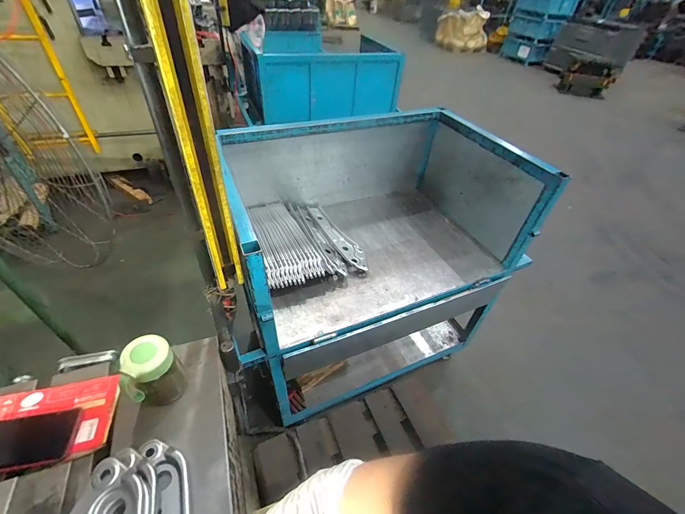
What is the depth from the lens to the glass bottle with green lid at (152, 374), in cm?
50.5
